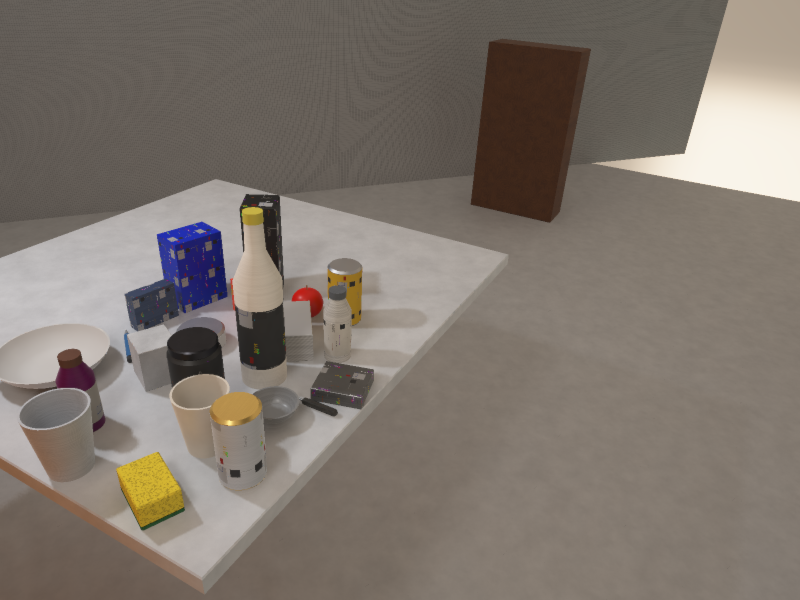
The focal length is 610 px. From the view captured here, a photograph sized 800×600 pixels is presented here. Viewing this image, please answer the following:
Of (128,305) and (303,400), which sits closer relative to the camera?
(303,400)

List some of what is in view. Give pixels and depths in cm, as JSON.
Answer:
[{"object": "block", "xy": [298, 331], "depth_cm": 106.5}]

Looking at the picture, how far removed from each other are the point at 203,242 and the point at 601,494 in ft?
4.644

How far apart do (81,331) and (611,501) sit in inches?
60.72

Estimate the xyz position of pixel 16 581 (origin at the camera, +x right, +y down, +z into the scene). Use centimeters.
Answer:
(-96.5, 70.8, 152.6)

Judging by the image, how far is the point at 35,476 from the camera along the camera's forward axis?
82.3cm

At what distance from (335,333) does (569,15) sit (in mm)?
4043

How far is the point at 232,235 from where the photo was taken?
1.537 m

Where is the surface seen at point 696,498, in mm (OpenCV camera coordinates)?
(919, 615, 1879)

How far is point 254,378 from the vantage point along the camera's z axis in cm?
99.8

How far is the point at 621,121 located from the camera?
4930 mm

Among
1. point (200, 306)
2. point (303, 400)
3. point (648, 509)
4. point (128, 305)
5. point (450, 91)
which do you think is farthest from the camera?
point (450, 91)

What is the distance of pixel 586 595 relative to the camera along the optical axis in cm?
157.1

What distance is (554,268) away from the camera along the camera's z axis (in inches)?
127.75

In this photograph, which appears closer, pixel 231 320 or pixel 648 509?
pixel 231 320

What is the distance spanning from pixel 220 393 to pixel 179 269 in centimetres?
37.3

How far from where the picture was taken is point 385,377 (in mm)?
1054

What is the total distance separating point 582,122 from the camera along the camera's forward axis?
15.644ft
